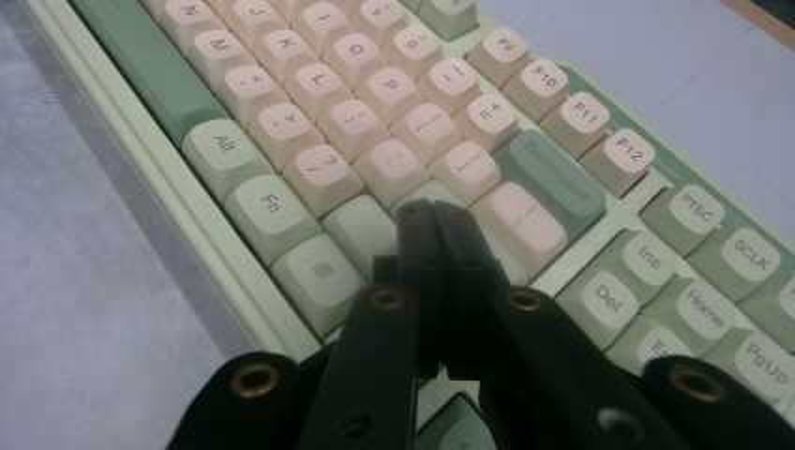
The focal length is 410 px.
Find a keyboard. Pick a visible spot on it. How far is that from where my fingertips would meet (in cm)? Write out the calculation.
Where the fingertips would meet: pixel (428, 248), depth ≈ 11.2 cm
Keyboard: pixel (299, 113), depth ≈ 12.3 cm
Forward = object depth - fingertip depth = 12.3 - 11.2 = 1.1 cm
Right of the fingertips ≈ -3.8 cm
Down from the fingertips ≈ -4.0 cm
Distance = √(forward² + right² + down²) = √(1.1² + (-3.8)² + (-4.0)²) = 5.6 cm
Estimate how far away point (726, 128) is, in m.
0.219
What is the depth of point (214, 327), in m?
0.117
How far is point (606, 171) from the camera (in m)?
0.133
